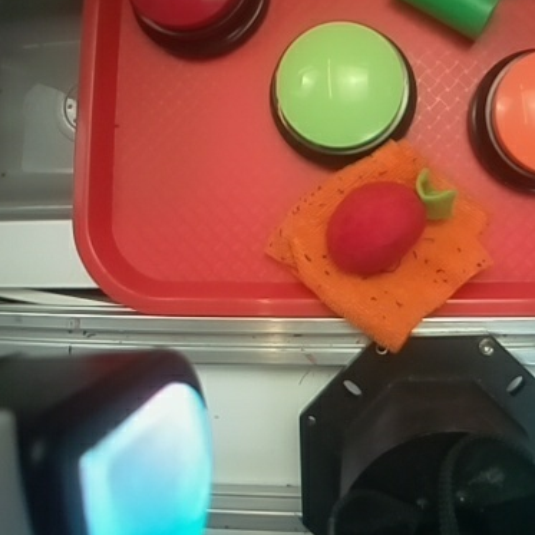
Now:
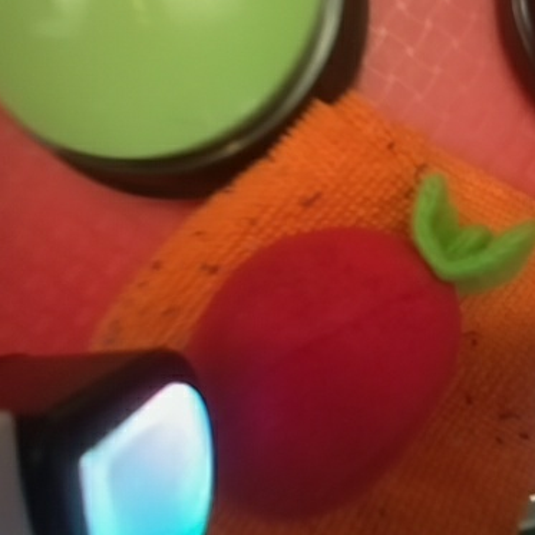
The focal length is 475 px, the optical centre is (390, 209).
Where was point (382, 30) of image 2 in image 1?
[419, 117]
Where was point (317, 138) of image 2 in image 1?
[388, 152]
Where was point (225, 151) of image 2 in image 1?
[354, 151]
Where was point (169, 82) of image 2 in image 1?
[345, 124]
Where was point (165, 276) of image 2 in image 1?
[322, 192]
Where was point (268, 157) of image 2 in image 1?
[370, 155]
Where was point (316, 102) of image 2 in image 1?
[390, 140]
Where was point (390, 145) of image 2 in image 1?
[414, 159]
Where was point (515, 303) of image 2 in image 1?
[451, 231]
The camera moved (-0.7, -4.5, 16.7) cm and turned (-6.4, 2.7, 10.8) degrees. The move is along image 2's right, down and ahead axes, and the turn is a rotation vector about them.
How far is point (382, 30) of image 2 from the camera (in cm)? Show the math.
Match in image 1: (419, 117)
Lens distortion: small
Corrected for the turn = (419, 117) rotated by (6.4, -2.7, -10.8) degrees = (374, 59)
Shift in y = 59 − 30 = 29 px
Pixels from centre = 59 − 209 = -150 px
Depth = (focal length × move down − pixels from centre × move ahead) ÷ shift = (475 × (-4.5) − (-150) × 16.7) ÷ 29 = (-2137.5 − (-2505)) ÷ 29 = 367.5 ÷ 29 = 12.7 cm
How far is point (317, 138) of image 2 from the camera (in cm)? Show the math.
Match in image 1: (388, 152)
Lens distortion: small
Corrected for the turn = (388, 152) rotated by (6.4, -2.7, -10.8) degrees = (349, 101)
Shift in y = 101 − 138 = -37 px
Pixels from centre = 101 − 209 = -108 px
Depth = (focal length × move down − pixels from centre × move ahead) ÷ shift = (475 × (-4.5) − (-108) × 16.7) ÷ (-37) = (-2137.5 − (-1803.6)) ÷ (-37) = -333.9 ÷ (-37) = 9.0 cm
